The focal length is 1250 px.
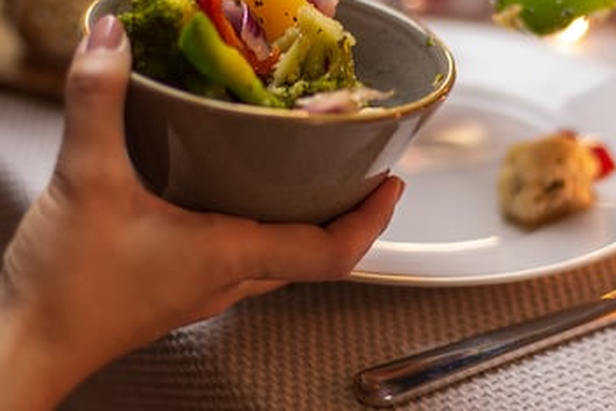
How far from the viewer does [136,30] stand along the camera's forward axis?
63cm

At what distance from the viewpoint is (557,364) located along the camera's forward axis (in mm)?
694

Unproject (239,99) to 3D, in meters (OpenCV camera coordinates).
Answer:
(-0.03, -0.05, 0.62)

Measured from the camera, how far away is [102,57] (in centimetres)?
58

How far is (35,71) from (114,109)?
1.42 feet

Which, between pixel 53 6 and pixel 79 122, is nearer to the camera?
pixel 79 122

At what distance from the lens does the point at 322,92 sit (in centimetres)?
63

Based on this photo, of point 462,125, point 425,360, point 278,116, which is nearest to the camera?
point 278,116

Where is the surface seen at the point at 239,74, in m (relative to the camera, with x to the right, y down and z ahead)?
(-0.03, -0.06, 0.61)

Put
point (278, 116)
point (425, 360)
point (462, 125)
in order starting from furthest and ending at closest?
point (462, 125)
point (425, 360)
point (278, 116)

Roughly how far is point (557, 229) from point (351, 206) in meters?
0.16

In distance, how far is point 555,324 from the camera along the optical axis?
2.33ft

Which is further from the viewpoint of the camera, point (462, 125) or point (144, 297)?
point (462, 125)

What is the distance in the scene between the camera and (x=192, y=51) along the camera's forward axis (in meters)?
0.61

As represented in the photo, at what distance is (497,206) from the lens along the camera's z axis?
2.64 feet

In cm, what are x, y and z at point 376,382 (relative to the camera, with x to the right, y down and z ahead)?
(4, 9, 67)

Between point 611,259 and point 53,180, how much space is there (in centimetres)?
36

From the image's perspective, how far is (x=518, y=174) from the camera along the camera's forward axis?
0.78 metres

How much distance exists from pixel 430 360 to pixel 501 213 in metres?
0.15

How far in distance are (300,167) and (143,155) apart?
0.09 metres

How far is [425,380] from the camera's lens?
68 cm

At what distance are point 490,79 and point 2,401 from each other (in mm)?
461

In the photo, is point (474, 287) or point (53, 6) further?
point (53, 6)
